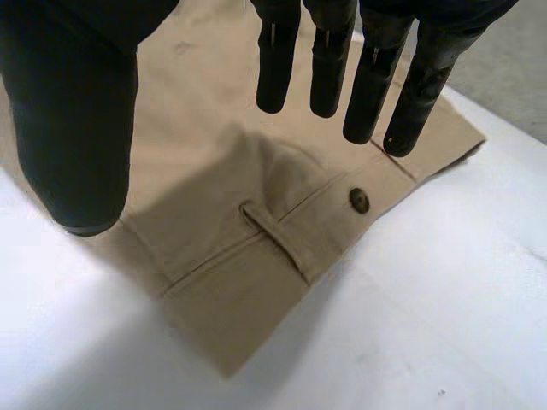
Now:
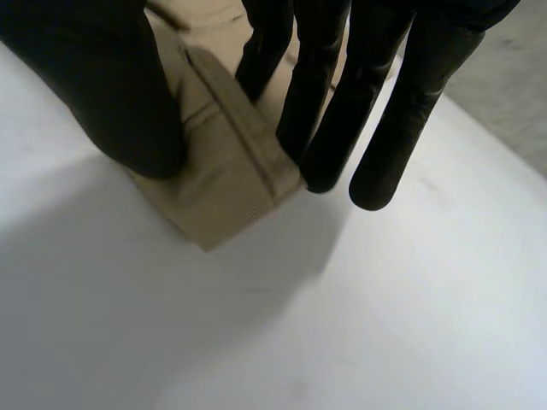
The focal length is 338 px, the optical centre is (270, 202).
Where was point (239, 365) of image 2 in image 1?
out of view
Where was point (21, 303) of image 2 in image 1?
out of view
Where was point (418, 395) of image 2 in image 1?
out of view
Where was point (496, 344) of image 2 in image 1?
out of view
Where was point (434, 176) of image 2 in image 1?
[541, 245]
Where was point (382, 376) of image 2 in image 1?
out of view
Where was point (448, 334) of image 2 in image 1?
out of view
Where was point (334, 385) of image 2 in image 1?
out of view
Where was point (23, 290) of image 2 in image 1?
out of view
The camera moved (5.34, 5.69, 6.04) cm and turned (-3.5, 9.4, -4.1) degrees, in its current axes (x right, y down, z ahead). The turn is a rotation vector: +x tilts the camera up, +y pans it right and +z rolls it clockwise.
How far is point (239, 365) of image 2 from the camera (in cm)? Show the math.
In image 1: out of view, so can't triangulate
Depth by eye: about 10.4 cm
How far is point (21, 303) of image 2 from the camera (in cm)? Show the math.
In image 1: out of view, so can't triangulate
Depth by eye: about 8.6 cm
